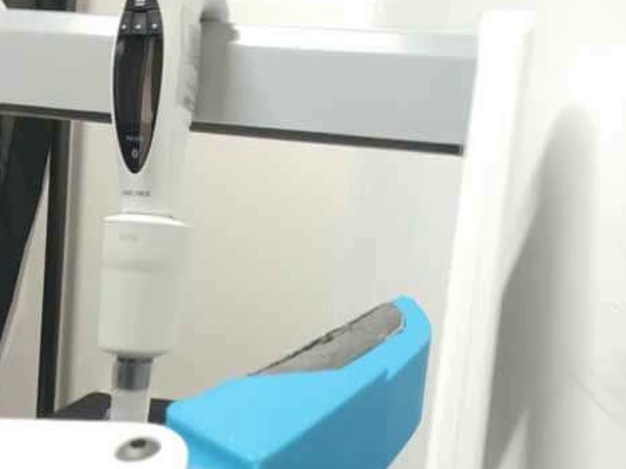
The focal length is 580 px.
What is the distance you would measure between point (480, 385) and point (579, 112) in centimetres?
13.2

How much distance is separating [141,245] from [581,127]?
0.198 meters

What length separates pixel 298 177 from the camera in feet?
3.480

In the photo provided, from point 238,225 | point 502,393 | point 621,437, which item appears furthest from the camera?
point 238,225

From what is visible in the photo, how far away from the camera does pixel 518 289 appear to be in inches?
11.51

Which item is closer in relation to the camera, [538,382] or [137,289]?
[137,289]

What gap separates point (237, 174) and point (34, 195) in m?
0.409

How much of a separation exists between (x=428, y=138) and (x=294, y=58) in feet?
0.233

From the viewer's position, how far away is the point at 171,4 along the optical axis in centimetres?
24.8

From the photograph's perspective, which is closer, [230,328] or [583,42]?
[583,42]

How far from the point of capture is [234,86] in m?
0.270

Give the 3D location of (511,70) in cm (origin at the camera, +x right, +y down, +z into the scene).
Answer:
(8.1, -6.8, 23.9)

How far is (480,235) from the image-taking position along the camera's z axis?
0.230m

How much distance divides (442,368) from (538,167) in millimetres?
119

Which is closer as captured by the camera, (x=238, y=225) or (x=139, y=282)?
(x=139, y=282)

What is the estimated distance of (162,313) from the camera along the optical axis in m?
0.248

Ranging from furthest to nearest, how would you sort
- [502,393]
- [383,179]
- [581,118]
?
[383,179], [502,393], [581,118]

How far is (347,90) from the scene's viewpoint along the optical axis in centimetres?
25.7

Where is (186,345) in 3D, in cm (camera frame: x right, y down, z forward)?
(-24.5, 21.6, 113.8)

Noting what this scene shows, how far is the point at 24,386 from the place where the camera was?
3.977 feet

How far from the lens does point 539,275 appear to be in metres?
0.277

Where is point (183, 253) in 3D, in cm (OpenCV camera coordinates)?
(-5.5, 0.8, 25.1)

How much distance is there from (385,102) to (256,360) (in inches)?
35.64
